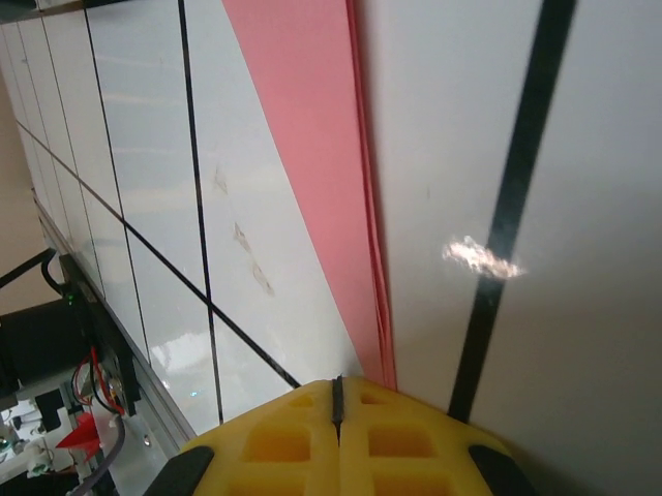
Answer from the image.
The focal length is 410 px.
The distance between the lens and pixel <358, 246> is 8.0cm.
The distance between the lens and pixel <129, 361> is 30.3cm.
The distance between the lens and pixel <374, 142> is 7.0cm.
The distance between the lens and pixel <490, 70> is 5.2cm.
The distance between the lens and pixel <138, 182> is 18.0cm.
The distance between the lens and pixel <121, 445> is 36.8cm.
